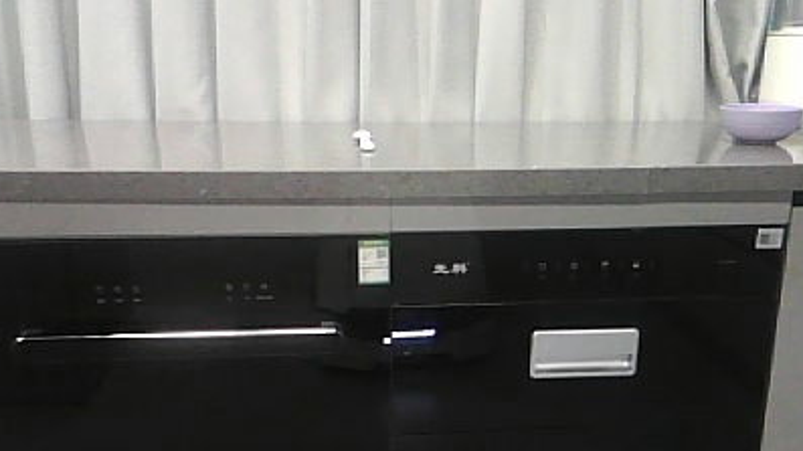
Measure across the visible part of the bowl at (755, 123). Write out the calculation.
Real size ≈ 12.0 cm
Endpoints: (723, 123), (801, 123)
Size in the image = 801 − 723 = 78 px
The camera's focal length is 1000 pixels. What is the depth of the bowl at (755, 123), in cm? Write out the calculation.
Depth = focal length × real size / size in the image = 1000 × 12.0 / 78 = 153.8 cm
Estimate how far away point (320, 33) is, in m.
1.887
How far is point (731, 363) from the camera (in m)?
1.538
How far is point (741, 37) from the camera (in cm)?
201.3
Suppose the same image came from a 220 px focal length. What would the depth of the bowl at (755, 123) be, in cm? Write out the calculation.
Depth = focal length × real size / size in the image = 220 × 12.0 / 78 = 33.8 cm
